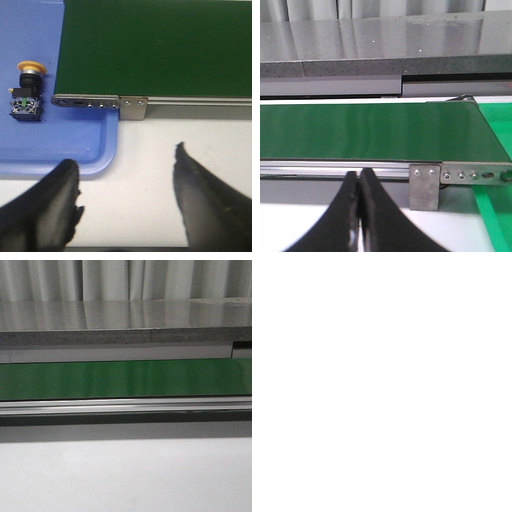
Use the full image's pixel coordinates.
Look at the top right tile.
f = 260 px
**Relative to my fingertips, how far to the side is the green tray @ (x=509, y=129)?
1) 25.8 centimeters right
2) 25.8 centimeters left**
1

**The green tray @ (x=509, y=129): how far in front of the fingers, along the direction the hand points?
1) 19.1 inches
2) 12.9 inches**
2

